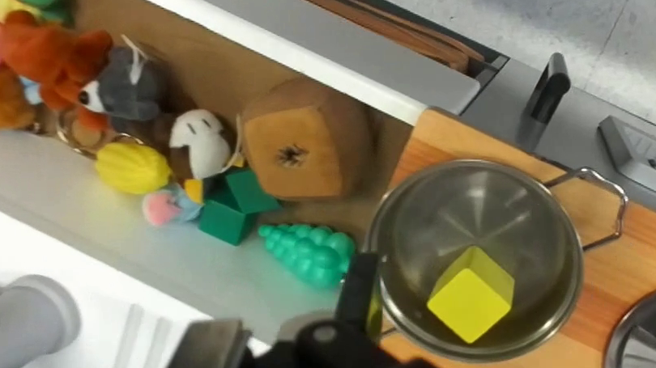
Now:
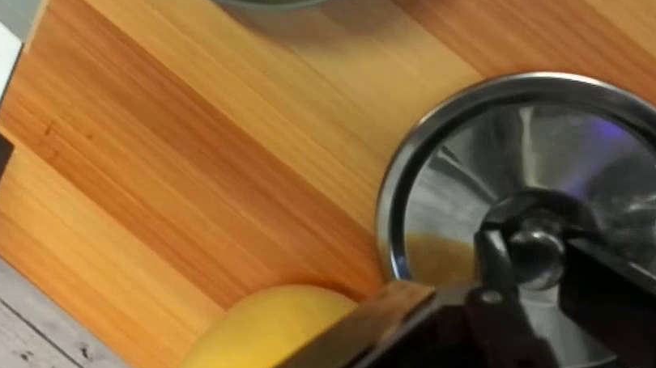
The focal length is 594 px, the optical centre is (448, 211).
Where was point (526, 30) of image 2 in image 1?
[611, 328]
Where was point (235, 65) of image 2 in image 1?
out of view
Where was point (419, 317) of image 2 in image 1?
on the gripper
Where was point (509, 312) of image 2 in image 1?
on the gripper
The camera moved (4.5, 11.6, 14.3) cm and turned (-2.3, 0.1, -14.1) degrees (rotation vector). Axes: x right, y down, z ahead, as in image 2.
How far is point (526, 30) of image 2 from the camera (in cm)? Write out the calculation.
In image 1: (611, 328)
Lens distortion: small
Corrected for the turn = (611, 328) rotated by (2.3, -0.1, 14.1) degrees = (578, 339)
Disparity in y = 339 − 30 = 309 px
Pixels from centre = 339 − 211 = 128 px
Depth = (focal length × move down − pixels from centre × move ahead) ÷ disparity = (594 × 11.6 − 128 × 14.3) ÷ 309 = (6890.4 − 1830.4) ÷ 309 = 5060 ÷ 309 = 16.4 cm
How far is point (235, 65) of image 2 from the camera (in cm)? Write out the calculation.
In image 1: out of view, so can't triangulate
Estimated depth ≈ 18.6 cm
